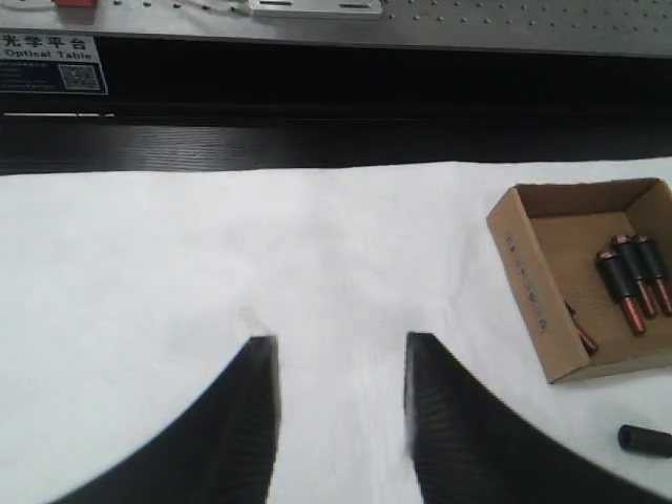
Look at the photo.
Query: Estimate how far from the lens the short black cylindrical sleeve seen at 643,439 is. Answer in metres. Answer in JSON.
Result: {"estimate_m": 0.370}
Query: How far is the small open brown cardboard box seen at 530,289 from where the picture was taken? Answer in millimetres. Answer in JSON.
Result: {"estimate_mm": 407}
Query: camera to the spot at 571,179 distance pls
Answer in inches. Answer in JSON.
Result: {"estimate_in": 20.1}
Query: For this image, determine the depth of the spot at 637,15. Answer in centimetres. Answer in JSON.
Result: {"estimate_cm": 57.7}
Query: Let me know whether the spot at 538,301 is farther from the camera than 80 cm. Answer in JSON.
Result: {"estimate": false}
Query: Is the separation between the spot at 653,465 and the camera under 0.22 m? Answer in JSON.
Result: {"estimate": false}
